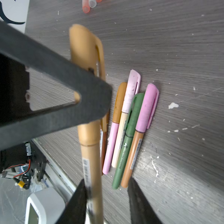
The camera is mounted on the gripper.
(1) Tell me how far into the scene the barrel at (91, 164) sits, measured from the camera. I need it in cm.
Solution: 7.4 cm.
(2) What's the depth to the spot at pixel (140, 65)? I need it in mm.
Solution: 182 mm.
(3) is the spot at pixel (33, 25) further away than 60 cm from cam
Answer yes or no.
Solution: No.
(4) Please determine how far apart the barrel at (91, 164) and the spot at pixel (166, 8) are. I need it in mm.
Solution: 199 mm.
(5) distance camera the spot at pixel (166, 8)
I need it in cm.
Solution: 16.5 cm.
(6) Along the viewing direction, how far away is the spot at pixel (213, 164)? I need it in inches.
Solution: 5.0 in.
